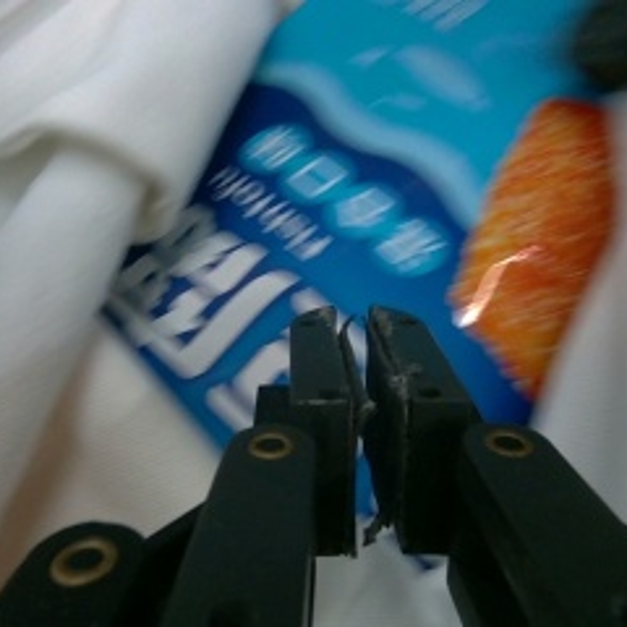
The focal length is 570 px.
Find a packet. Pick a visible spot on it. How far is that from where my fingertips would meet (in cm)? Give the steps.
Where the fingertips would meet: pixel (356, 351), depth ~ 11.4 cm
Packet: pixel (406, 186), depth ~ 15.1 cm
Ahead = object depth - fingertip depth = 15.1 - 11.4 = 3.7 cm
Right of the fingertips ~ 1.6 cm
Down from the fingertips ~ -4.1 cm
Straight-line distance = sqrt(ahead**2 + right**2 + down**2) = sqrt(3.7**2 + 1.6**2 + (-4.1)**2) = 5.7 cm
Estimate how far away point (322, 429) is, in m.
0.077
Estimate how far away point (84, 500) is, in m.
0.124
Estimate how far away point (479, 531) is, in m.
0.067
